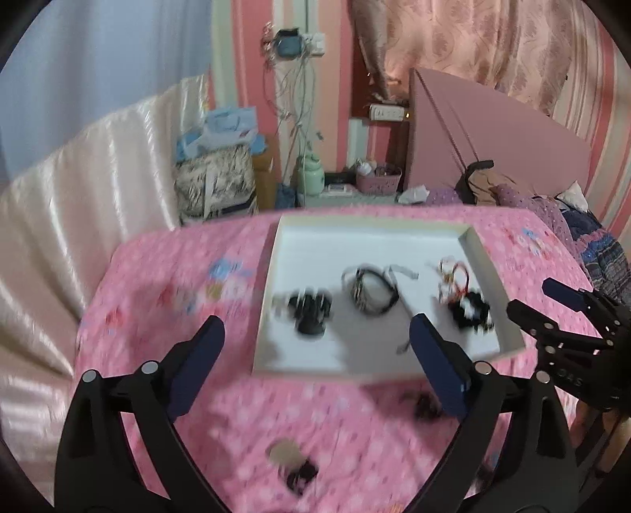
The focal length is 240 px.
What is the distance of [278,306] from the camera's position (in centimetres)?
29.4

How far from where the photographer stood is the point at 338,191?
40.25 inches

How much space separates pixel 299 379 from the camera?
0.224 metres

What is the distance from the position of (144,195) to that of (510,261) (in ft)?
2.323

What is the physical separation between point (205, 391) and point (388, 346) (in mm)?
211

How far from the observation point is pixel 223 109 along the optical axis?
0.767 metres

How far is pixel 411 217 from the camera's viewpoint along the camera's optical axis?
40.9 centimetres

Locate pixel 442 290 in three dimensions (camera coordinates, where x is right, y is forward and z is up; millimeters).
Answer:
(180, 309, -55)

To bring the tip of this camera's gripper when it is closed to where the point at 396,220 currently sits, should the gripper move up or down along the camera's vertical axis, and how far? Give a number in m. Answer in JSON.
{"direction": "up", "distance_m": 0.084}

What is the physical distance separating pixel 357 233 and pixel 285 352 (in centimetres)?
21.4

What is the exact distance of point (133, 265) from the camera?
1.073 feet

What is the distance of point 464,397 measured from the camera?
0.189ft

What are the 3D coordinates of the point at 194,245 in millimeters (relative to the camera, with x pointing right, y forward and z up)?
(-196, 362, 11)

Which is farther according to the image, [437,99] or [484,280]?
[437,99]

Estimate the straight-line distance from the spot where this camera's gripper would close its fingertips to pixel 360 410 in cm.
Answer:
15.5

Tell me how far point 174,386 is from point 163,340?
235mm

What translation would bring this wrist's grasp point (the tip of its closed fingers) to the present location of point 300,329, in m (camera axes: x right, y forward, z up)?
(-0.016, 0.136, -0.053)

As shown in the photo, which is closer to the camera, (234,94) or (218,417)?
(218,417)

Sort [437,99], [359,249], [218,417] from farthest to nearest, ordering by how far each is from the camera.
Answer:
1. [437,99]
2. [359,249]
3. [218,417]

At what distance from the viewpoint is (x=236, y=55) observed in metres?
0.645

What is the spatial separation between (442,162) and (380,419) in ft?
3.322

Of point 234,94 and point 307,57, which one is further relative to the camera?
point 234,94

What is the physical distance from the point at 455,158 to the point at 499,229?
65.8cm

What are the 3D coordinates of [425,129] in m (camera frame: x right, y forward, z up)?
(0.436, 0.807, 0.483)

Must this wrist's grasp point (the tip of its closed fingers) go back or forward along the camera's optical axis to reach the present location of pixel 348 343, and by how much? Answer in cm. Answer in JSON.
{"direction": "forward", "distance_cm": 13.0}

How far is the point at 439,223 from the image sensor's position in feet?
1.196

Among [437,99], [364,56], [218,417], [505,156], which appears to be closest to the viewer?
[218,417]
